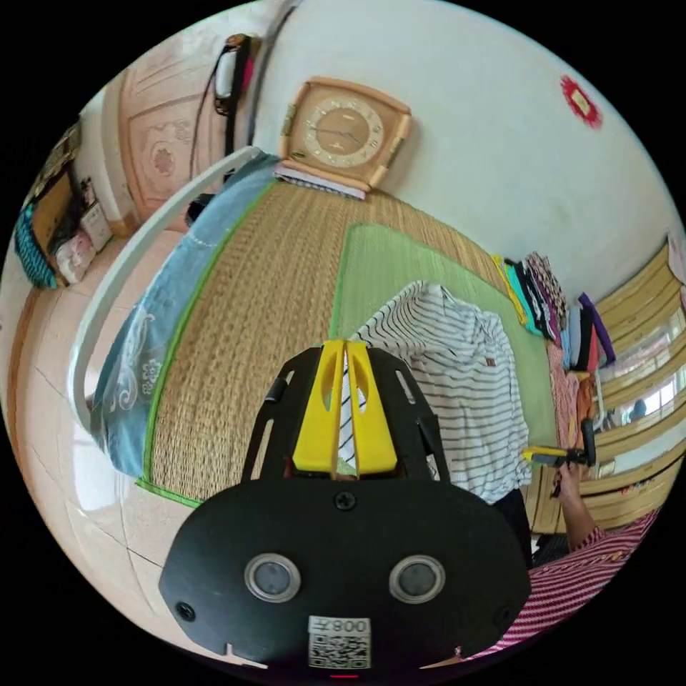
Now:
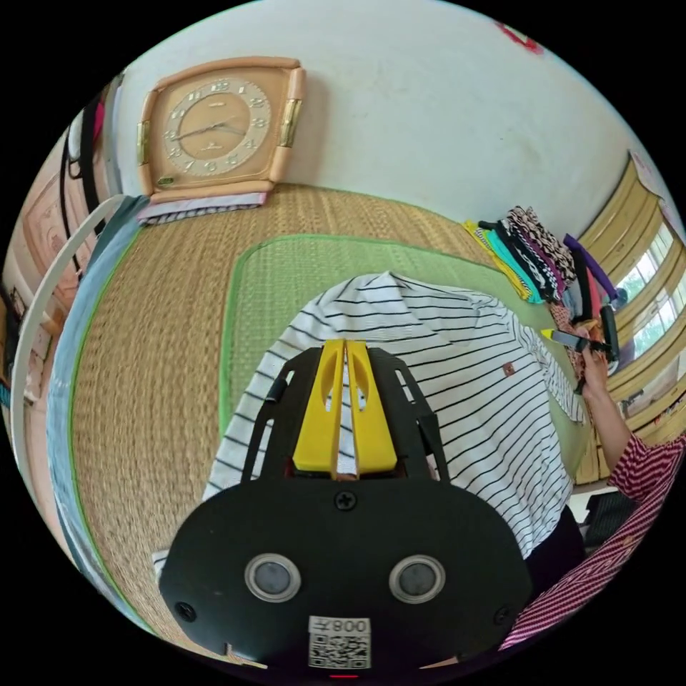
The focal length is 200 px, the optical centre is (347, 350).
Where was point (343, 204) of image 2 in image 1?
[410, 216]
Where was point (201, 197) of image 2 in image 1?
[321, 177]
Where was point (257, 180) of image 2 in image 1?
[361, 181]
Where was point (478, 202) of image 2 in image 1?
[509, 242]
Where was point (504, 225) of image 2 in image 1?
[522, 265]
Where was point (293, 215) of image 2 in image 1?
[379, 213]
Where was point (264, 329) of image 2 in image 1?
[361, 265]
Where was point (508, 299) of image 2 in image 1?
[507, 316]
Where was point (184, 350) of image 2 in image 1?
[317, 258]
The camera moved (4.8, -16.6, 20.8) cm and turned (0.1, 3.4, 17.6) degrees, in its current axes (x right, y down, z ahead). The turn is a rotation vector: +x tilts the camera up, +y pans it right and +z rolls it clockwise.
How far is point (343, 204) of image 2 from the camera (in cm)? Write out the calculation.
Same point in image 1: (410, 216)
Lens distortion: too large to triangulate
Estimated depth ~ 43.5 cm
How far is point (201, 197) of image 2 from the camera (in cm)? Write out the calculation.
Same point in image 1: (321, 177)
Lens distortion: too large to triangulate
Estimated depth ~ 29.2 cm
